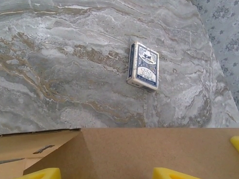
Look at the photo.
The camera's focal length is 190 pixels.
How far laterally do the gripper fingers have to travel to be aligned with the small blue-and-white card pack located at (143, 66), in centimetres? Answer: 7.4 to the right
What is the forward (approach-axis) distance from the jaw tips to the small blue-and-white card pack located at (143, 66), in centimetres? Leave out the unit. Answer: 30.5
